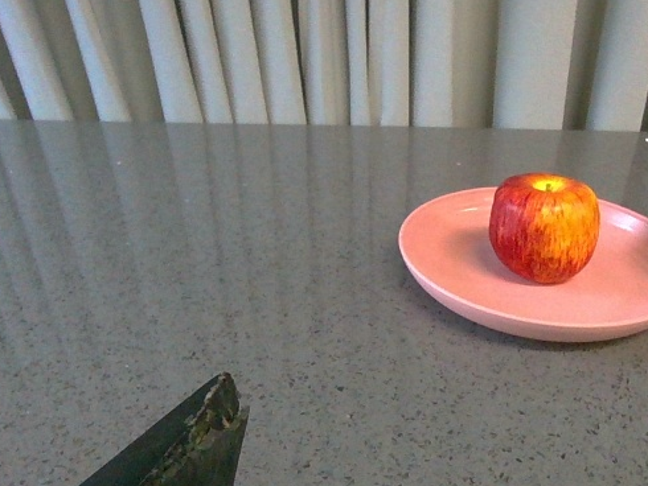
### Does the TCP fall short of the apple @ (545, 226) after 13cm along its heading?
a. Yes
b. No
a. Yes

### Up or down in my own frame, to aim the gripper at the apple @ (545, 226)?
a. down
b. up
a. down

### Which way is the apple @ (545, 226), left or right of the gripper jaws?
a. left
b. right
b. right

